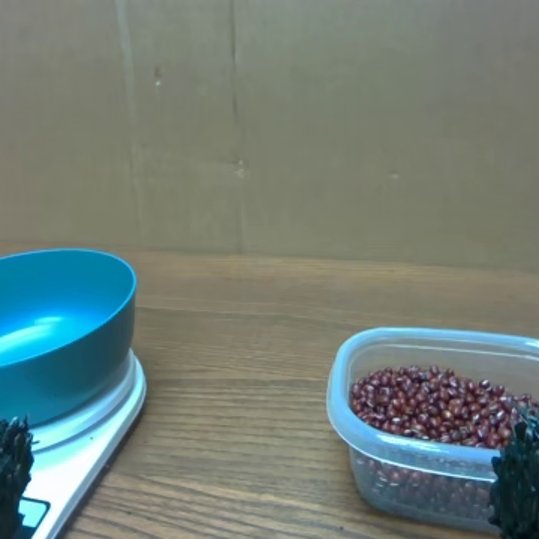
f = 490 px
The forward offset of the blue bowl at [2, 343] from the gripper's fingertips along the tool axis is 256 mm.
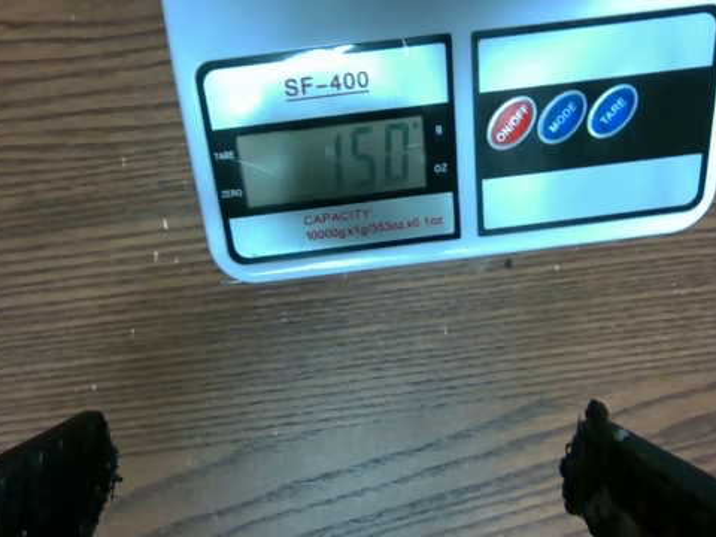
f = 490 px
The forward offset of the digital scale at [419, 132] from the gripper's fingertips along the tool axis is 66 mm.
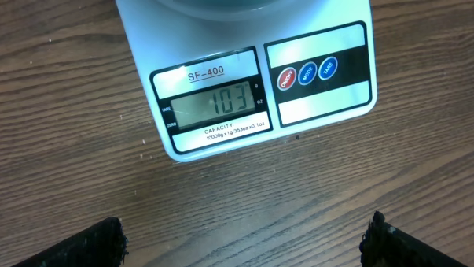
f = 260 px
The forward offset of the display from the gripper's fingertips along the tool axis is 90 mm.
